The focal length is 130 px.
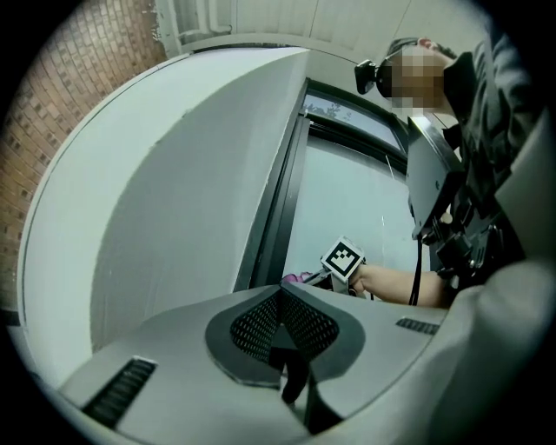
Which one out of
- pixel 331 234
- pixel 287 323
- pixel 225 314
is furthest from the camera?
pixel 331 234

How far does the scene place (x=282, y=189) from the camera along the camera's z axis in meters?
0.361

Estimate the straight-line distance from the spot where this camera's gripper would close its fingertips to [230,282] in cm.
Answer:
18.6

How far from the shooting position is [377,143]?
541mm

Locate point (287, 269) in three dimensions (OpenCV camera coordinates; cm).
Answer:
(2.5, 13.7, 36.5)

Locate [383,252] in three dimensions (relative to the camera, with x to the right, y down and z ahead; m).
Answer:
(0.398, 0.115, 0.418)

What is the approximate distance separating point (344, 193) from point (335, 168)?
0.136 meters

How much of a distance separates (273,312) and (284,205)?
28.2cm

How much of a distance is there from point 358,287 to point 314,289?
0.726 ft

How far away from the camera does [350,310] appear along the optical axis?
0.065m

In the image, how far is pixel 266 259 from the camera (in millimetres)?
295

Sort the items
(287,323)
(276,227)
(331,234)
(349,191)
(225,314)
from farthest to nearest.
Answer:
(349,191)
(331,234)
(276,227)
(287,323)
(225,314)

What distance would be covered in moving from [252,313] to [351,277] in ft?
0.808

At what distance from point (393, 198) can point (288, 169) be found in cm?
55.5

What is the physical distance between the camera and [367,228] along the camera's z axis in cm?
44.8

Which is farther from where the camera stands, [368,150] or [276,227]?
[368,150]

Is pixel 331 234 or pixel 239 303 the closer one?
pixel 239 303

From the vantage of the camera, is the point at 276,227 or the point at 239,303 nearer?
the point at 239,303

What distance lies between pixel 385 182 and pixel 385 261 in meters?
0.420

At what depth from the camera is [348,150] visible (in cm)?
60.9

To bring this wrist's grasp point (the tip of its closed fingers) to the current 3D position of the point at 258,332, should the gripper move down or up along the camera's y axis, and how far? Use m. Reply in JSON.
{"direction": "down", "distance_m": 0.021}

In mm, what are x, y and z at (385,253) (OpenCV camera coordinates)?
(408, 119, 417)

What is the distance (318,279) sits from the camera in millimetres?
257

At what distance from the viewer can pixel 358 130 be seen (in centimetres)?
53.0

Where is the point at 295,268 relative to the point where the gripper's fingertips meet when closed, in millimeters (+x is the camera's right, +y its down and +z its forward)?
(40, 83, 259)

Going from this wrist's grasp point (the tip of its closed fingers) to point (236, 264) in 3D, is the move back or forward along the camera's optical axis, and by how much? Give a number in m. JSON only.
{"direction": "forward", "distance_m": 0.150}

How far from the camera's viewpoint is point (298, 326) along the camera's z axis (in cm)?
8.0
